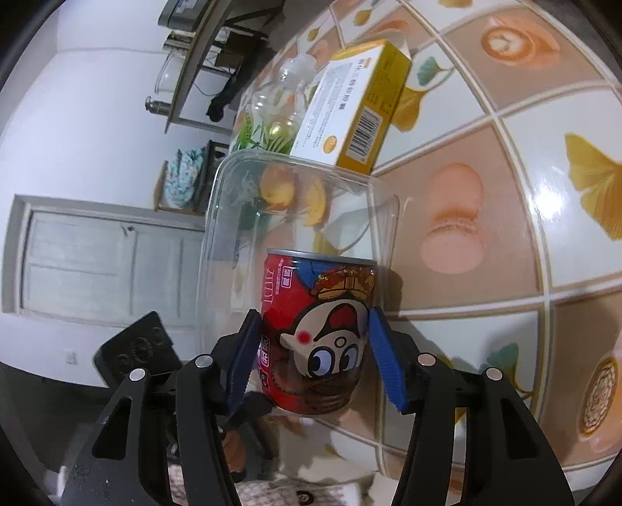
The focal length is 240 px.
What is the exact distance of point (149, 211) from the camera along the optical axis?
4.574 ft

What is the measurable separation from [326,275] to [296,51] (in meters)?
0.407

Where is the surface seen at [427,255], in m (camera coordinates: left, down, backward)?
(-0.057, 0.000, -0.115)

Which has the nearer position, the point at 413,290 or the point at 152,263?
the point at 413,290

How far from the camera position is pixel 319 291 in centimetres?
9.8

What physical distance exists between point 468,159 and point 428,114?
4.2 centimetres

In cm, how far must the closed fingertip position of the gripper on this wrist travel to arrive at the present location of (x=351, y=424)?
8.8

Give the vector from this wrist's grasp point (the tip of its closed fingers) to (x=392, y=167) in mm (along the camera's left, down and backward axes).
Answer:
(-46, -92, -8)

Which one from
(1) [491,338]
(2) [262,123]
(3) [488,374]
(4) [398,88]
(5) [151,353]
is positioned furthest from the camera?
(2) [262,123]

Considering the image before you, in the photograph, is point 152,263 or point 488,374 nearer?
point 488,374

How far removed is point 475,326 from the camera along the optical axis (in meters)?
0.089

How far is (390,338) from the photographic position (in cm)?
8.9

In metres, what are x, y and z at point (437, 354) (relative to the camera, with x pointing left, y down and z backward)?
(-0.061, 0.050, -0.102)

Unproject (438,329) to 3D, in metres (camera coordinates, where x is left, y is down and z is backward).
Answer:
(-0.060, 0.037, -0.104)

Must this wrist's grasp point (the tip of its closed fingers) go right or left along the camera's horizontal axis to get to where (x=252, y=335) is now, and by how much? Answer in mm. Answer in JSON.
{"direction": "left", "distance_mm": 29}

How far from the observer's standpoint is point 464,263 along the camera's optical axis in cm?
9.8

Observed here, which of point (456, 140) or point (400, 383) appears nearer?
point (400, 383)

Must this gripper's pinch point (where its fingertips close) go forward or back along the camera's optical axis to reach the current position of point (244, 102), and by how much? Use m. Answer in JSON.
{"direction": "forward", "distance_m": 0.360}

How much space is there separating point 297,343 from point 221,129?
144.6 cm

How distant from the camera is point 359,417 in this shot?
0.134 m

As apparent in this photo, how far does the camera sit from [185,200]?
1.373 metres

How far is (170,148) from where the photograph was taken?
1.381 m

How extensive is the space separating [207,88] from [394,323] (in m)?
1.836

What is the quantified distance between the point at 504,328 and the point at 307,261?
3.68 inches

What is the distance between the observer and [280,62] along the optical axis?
1.113 ft

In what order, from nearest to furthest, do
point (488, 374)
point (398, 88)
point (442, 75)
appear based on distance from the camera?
point (488, 374) → point (442, 75) → point (398, 88)

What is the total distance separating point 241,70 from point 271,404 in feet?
4.326
